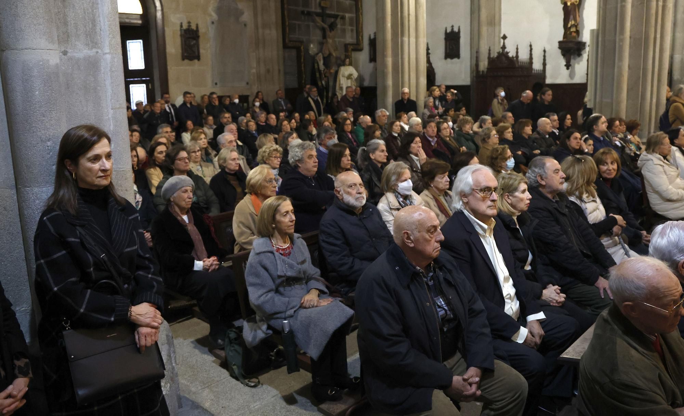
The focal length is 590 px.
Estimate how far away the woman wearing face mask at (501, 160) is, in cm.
604.3
